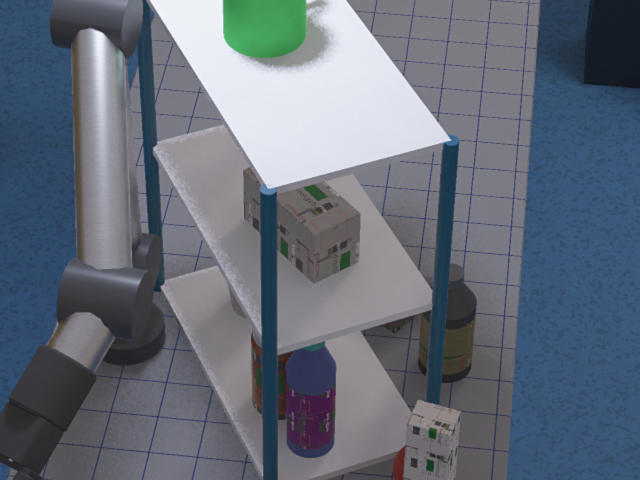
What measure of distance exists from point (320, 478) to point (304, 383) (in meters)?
0.130

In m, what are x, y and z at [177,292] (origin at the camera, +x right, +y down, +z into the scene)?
(-0.176, 0.065, 2.469)

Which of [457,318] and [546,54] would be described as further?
[546,54]

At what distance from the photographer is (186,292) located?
8.100 ft

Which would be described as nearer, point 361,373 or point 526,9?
point 361,373

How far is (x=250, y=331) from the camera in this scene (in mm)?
2419

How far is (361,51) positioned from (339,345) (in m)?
0.443

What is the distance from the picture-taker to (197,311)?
8.019 feet

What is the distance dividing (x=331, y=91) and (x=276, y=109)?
6.4 cm

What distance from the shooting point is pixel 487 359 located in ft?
7.881

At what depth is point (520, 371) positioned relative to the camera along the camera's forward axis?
365.8 cm

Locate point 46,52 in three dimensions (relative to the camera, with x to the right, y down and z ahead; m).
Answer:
(-0.597, -0.409, 4.366)

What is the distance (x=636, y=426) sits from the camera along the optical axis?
3.560 m

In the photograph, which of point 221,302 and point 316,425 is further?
point 221,302

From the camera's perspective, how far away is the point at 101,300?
6.404 ft

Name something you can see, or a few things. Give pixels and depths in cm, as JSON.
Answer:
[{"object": "bottle", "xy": [454, 330], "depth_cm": 231.4}]

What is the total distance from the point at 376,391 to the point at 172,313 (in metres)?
0.284

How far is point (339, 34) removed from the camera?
6.970ft
